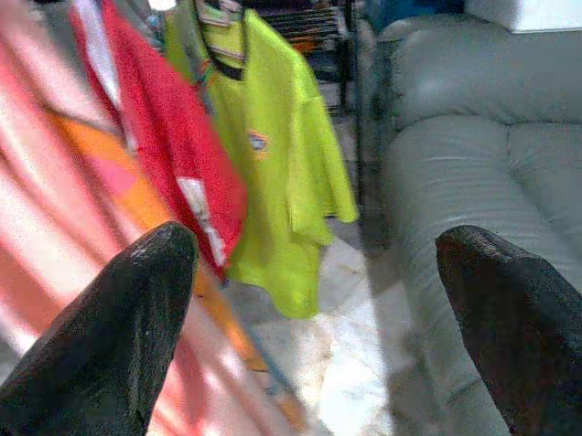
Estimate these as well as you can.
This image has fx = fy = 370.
<question>please estimate depth for the surface at (527, 18)
A. 1105 millimetres B. 361 millimetres C. 762 millimetres D. 525 millimetres</question>
<answer>C</answer>
<question>If I'm looking through this camera, how far away is the surface at (576, 95)?
A. 766 millimetres B. 1179 millimetres</question>
<answer>A</answer>
<question>what depth is the surface at (81, 314) at
A. 122 millimetres B. 62 millimetres C. 240 millimetres D. 32 millimetres</question>
<answer>B</answer>
<question>In this image, is the surface at (173, 124) over 1000 millimetres away from the camera?
A. No B. Yes</question>
<answer>A</answer>
<question>What's the depth to the surface at (433, 44)?
A. 5318 millimetres B. 2812 millimetres C. 1487 millimetres D. 786 millimetres</question>
<answer>D</answer>
<question>need distance the surface at (173, 124) to the surface at (433, 44)
A. 593 millimetres B. 1804 millimetres C. 3147 millimetres D. 1034 millimetres</question>
<answer>A</answer>
<question>Looking at this photo, what's the depth of the surface at (557, 404)?
A. 136 millimetres B. 61 millimetres C. 92 millimetres D. 41 millimetres</question>
<answer>B</answer>
<question>What is the true 3D distance from the surface at (576, 95) to the surface at (557, 404)?
A. 942 millimetres B. 603 millimetres</question>
<answer>A</answer>
